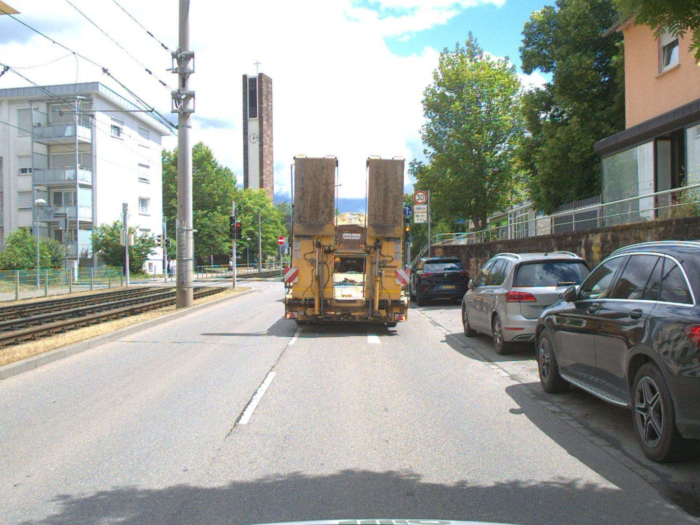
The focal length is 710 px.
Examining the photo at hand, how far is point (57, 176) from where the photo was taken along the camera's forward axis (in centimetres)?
5214

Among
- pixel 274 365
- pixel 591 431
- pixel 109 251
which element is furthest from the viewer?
pixel 109 251

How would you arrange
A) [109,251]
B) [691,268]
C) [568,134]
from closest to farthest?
[691,268], [568,134], [109,251]

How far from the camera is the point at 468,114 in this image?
3363 cm

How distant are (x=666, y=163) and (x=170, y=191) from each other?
6133cm

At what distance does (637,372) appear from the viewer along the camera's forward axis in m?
5.82

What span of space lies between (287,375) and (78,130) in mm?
47609

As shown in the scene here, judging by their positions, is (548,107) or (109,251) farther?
(109,251)

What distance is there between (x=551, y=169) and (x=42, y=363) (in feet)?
60.2

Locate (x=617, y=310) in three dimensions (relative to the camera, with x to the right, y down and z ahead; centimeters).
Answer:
(242, 41, 636)

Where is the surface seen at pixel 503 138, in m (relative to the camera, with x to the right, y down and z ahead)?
(7.58, -5.85, 34.75)

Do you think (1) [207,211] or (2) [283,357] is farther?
(1) [207,211]

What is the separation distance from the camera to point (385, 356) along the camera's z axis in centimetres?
1133

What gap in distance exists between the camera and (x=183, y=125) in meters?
21.7

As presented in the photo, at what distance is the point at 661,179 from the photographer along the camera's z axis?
18.3m

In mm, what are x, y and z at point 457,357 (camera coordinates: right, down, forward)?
(1702, 1433, 11177)

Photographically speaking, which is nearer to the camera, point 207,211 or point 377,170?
point 377,170

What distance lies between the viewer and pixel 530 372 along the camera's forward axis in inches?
379

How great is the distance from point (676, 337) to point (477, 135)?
99.1ft

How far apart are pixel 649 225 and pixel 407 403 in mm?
6157

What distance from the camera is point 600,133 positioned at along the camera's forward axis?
23.9 m

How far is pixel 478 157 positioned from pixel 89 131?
108 feet

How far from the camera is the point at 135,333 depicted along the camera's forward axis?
14.1 metres
